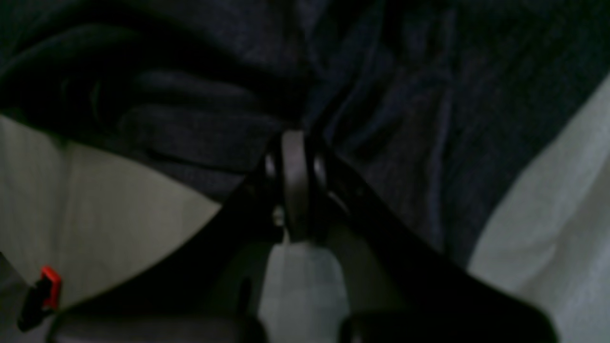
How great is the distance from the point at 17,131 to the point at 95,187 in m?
0.077

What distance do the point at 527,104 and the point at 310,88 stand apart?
0.079 m

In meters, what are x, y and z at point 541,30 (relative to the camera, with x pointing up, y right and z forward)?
(0.048, 0.080, 0.088)

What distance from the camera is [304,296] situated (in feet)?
0.419

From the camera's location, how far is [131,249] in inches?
6.19

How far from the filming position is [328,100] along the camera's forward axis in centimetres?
11.0

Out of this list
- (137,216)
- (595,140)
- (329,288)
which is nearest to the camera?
(595,140)

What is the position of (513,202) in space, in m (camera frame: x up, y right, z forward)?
(-0.011, 0.079, 0.098)

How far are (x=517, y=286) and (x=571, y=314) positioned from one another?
0.021m

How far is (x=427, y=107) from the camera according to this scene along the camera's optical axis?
0.100 m

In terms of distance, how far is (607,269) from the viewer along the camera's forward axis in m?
0.092

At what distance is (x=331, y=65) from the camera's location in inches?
4.18

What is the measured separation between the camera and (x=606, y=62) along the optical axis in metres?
0.084

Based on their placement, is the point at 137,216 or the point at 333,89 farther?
the point at 137,216

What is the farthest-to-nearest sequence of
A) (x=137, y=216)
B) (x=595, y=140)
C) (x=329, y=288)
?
(x=137, y=216) → (x=329, y=288) → (x=595, y=140)

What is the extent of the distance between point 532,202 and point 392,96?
0.065m

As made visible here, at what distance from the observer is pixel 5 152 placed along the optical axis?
18.0cm

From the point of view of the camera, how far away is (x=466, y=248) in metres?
0.101

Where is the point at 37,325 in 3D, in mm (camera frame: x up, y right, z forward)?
(-115, -201, 191)

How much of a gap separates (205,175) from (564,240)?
15.1 centimetres

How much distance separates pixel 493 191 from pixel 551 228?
24 mm

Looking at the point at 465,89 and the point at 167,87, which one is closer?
the point at 465,89

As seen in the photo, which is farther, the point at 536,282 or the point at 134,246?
the point at 134,246
